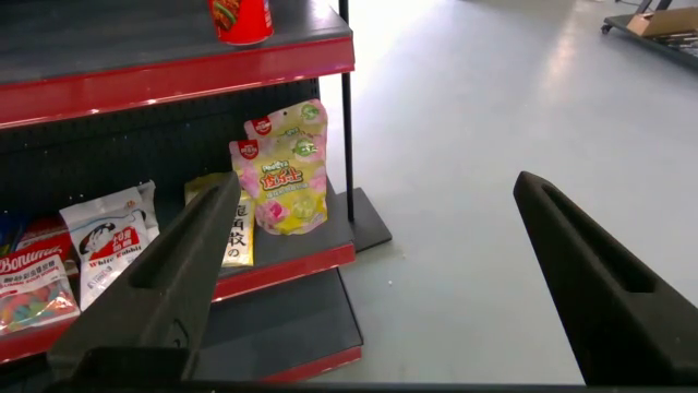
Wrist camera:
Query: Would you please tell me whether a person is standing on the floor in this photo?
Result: No, nobody is standing on the floor.
Query: In terms of distance from the camera, does the snack bags at <278, 163> exceed pixel <654, 56>? Reply YES or NO.
Result: NO
Query: Taking 5 m as the threshold, is pixel <591, 62> beyond it from the camera? Reply YES or NO.
Result: NO
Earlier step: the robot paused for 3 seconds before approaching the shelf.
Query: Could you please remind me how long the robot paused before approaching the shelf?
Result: The robot paused for 3 seconds.
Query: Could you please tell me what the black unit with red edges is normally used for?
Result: Displaying and storing goods
Query: Report the point-to-point distance between pixel <654, 56> and the snack bags at <278, 163>.
Result: 3.14 m
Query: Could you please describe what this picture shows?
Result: A gripper's two dark fingers are in front of a black store shelf with red edges that holds packaged snacks, beside an open grey floor.
